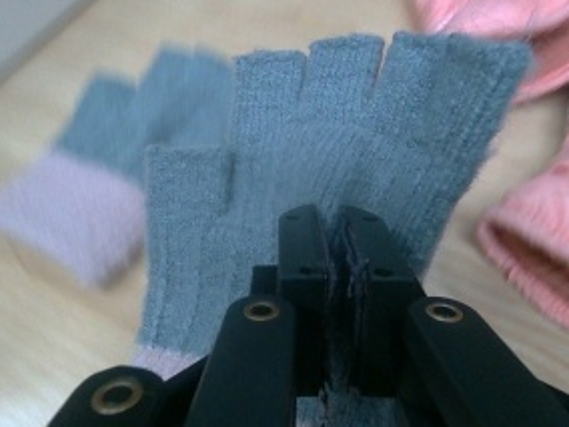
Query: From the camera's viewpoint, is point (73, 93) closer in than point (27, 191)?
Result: No.
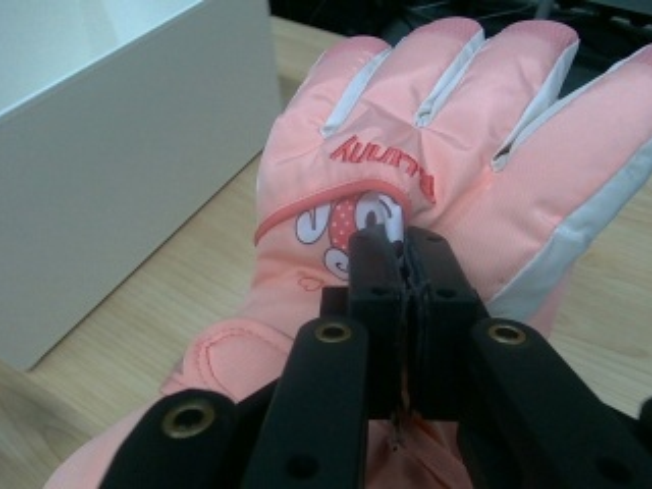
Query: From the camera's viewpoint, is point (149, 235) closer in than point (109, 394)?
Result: No.
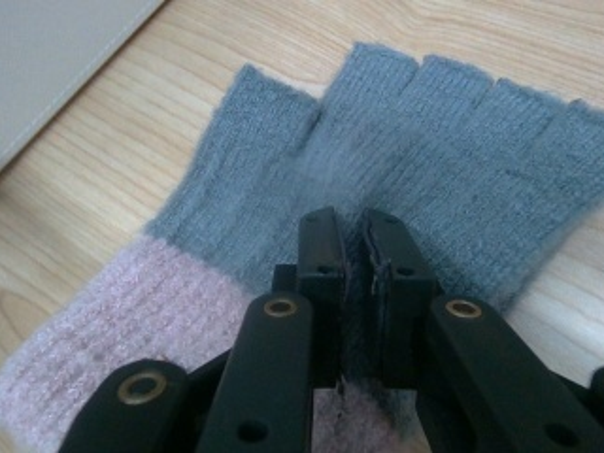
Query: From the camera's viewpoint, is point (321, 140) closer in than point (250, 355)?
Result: No.
